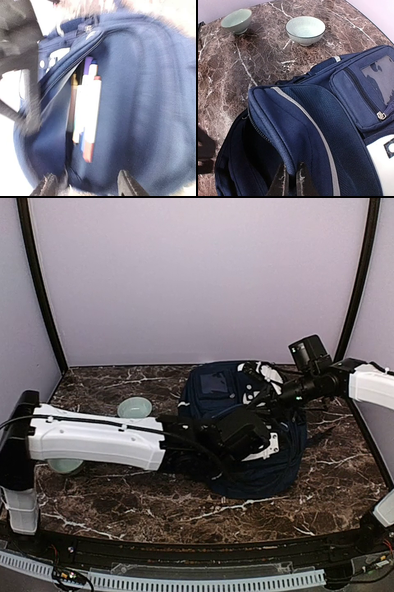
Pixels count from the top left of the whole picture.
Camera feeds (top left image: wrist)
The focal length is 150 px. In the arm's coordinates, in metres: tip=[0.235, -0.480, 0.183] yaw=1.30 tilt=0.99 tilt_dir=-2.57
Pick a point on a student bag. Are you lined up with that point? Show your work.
Student bag: at (156, 105)
Going straight down, the gripper lands at: (143, 157)
Gap right in the picture: about 0.017 m
Gap up in the picture: about 0.057 m
Picture right, in the arm's axes = (cos(yaw), sin(yaw)) = (cos(1.30), sin(1.30)) = (0.267, 0.964)
Picture up, in the arm's axes = (-sin(yaw), cos(yaw)) = (-0.964, 0.267)
Move = gap right * picture right + gap up * picture up = 0.017 * (0.267, 0.964) + 0.057 * (-0.964, 0.267) = (-0.050, 0.032) m
Goal = tip + move = (0.235, -0.480) + (-0.050, 0.032) = (0.185, -0.448) m
Distance to move = sqrt((-0.050)^2 + 0.032^2) = 0.059 m
Lined up (within 0.02 m)? 0.059 >= 0.02, so no
